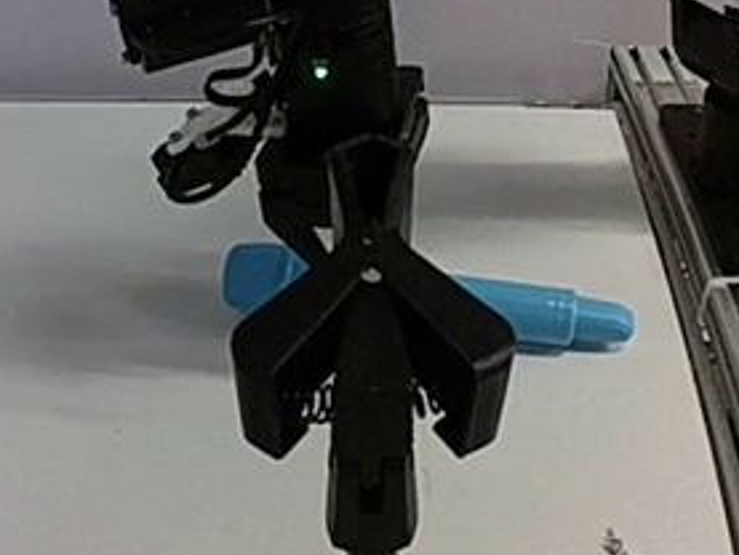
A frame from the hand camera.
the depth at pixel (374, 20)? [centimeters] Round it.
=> 39 centimetres from the camera.
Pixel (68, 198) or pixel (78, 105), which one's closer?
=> It looks like pixel (68, 198) is nearer.
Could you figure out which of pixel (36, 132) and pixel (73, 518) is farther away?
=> That would be pixel (36, 132).
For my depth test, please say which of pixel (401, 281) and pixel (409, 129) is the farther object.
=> Pixel (409, 129) is farther.
